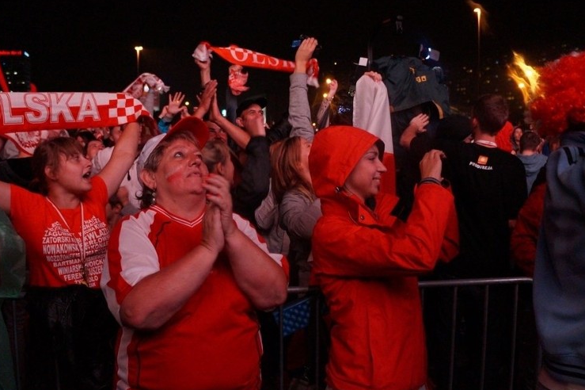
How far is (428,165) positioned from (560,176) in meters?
0.85

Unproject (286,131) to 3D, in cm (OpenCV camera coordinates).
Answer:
(-6, -62, 525)

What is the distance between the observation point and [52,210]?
3.35 m

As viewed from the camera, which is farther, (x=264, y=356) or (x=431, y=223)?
(x=264, y=356)

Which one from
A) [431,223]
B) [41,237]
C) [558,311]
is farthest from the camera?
[41,237]

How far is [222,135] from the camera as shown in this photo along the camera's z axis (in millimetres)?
5485

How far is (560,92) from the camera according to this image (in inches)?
90.5

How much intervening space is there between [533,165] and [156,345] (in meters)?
5.17

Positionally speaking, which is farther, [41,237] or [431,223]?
[41,237]

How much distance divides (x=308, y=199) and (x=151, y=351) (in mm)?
1984

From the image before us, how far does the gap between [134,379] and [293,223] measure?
1.75 m

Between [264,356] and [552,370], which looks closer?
[552,370]

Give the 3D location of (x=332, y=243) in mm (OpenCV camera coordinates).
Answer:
(201, 248, 2702)

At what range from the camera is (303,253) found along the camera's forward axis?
399 centimetres

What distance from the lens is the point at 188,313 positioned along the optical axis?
223 centimetres

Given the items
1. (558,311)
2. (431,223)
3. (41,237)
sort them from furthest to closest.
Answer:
(41,237) > (431,223) > (558,311)

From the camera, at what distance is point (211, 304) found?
227 cm

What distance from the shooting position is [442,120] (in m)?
4.24

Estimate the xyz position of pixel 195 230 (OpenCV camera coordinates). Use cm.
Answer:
(-45, 16, 246)

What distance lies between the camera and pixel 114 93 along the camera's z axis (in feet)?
12.1

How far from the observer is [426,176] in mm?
2757

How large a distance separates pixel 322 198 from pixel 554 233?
1182 mm

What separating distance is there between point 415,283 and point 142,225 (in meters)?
1.52
